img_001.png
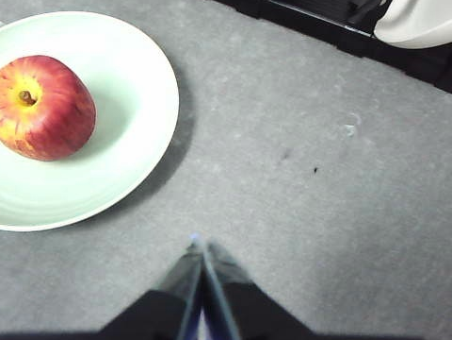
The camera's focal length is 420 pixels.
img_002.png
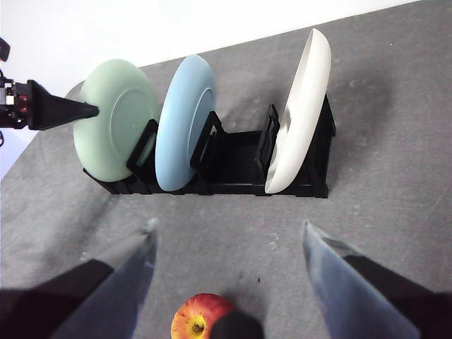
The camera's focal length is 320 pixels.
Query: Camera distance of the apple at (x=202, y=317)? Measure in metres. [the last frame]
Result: 0.325
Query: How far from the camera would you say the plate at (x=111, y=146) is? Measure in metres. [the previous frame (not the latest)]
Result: 0.328
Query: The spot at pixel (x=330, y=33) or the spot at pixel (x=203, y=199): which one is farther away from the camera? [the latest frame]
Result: spot at pixel (x=330, y=33)
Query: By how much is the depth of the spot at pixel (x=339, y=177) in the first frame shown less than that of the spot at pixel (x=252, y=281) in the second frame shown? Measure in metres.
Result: 0.065
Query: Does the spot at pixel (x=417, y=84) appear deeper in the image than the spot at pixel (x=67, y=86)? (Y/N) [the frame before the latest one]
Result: Y
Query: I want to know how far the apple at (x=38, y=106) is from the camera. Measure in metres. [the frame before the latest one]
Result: 0.269
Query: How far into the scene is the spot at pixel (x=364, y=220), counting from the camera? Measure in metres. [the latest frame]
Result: 0.377
